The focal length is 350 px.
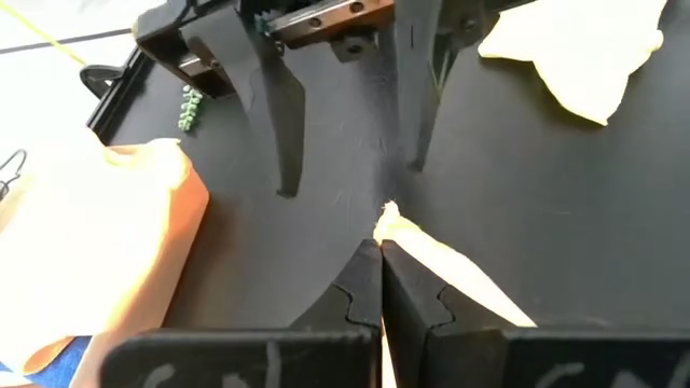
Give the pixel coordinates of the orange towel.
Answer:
[388,223]

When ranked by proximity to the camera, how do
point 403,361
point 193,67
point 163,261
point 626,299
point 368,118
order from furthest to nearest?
point 368,118 → point 163,261 → point 626,299 → point 193,67 → point 403,361

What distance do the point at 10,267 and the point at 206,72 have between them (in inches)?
10.60

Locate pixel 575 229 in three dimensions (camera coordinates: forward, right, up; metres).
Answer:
(0.271, 0.178, -0.025)

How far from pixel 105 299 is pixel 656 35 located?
0.518m

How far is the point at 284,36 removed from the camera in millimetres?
165

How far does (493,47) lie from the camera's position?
0.379 metres

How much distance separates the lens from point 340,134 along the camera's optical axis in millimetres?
379

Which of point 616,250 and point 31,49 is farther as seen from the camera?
point 31,49

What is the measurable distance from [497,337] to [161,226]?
32.4cm

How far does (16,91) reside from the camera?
2.424 metres

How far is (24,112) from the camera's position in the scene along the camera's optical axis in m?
2.252

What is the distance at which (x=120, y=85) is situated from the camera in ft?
1.661

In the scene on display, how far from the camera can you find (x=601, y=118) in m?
0.302

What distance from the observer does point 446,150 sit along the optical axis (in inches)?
13.26

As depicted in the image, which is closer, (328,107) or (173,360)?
(173,360)

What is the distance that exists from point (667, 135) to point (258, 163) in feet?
1.253

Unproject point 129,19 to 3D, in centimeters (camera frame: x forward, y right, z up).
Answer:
(268.4, -169.5, 138.0)
